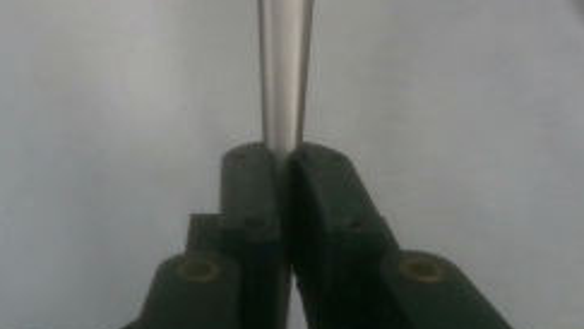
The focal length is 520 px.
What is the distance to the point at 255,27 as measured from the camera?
0.143 meters

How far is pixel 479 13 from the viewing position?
150 mm

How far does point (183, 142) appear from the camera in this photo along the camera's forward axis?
0.141 meters

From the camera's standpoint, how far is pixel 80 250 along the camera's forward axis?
13.9 cm

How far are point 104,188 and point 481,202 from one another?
105mm

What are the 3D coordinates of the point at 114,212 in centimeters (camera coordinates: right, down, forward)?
(-4.9, 1.3, 14.0)

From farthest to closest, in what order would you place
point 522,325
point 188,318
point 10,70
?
1. point 522,325
2. point 10,70
3. point 188,318

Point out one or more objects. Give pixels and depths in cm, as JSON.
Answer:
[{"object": "handle", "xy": [284, 6], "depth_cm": 8.0}]

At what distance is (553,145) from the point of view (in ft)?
0.506

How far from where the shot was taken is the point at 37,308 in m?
0.139

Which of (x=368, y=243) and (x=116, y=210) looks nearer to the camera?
(x=368, y=243)

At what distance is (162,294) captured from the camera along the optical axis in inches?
2.48

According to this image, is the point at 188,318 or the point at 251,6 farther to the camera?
the point at 251,6

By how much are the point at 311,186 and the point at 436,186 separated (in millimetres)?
78

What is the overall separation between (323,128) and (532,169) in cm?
6.0

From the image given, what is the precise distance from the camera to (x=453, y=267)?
72mm

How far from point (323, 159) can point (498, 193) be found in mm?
83

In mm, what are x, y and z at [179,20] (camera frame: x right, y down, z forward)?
(-31, -39, 139)
